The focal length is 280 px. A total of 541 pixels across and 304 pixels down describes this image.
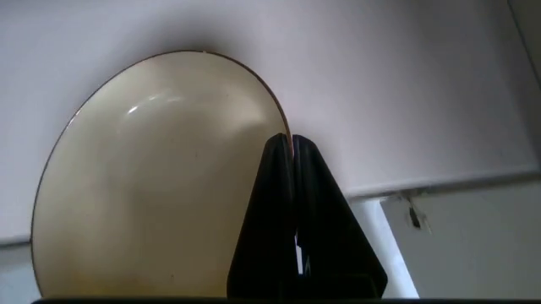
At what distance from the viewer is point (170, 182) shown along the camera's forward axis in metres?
0.167

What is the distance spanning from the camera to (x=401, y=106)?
0.171 meters

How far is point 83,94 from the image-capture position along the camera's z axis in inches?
7.99

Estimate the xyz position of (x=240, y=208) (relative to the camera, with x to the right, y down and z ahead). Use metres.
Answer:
(-0.016, 0.031, 0.154)

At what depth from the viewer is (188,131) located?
16.8 centimetres

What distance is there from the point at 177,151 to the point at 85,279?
8.3cm

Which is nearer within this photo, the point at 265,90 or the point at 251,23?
the point at 265,90

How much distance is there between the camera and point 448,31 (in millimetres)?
177

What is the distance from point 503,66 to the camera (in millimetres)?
168

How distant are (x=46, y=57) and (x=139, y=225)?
155mm

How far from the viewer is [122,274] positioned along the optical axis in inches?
6.02

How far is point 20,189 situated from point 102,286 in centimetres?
10.8

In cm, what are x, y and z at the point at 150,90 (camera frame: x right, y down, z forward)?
(-7.3, -3.8, 16.9)

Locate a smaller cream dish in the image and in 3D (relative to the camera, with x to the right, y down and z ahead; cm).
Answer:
(161,176), at (-6.6, 1.5, 16.8)

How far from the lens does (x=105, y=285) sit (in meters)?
0.147
